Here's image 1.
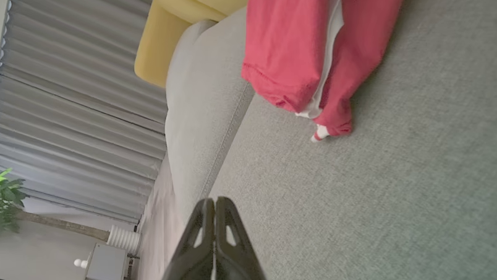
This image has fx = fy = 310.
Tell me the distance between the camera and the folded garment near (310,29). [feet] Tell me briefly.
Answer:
The folded garment near (310,29) sits about 0.7 ft away.
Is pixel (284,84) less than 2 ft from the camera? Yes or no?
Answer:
yes
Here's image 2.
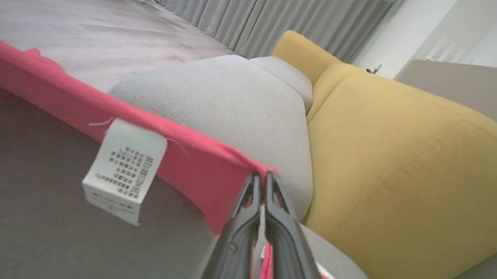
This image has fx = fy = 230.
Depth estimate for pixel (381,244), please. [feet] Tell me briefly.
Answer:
It's about 1.4 ft away.
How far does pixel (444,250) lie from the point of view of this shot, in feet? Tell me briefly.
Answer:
The camera is 1.3 ft from pixel (444,250).
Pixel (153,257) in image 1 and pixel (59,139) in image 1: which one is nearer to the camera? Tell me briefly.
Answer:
Pixel (153,257) in image 1 is nearer the lens.
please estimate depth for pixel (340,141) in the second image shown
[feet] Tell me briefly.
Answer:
That's 2.3 ft.
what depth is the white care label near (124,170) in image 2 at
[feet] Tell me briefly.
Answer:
Maybe 0.3 ft.
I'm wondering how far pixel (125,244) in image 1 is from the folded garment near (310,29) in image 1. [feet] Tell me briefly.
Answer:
Estimated: 11.6 ft.
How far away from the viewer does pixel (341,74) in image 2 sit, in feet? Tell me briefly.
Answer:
I'd estimate 4.9 ft.
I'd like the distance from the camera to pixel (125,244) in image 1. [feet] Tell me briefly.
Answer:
I'd estimate 10.5 ft.
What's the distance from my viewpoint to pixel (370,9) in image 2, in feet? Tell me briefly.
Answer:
The depth is 9.7 ft.
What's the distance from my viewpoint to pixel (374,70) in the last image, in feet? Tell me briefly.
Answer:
I'd say 6.5 ft.
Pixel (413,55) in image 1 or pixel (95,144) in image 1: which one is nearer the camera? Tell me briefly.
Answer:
It looks like pixel (413,55) in image 1 is nearer.
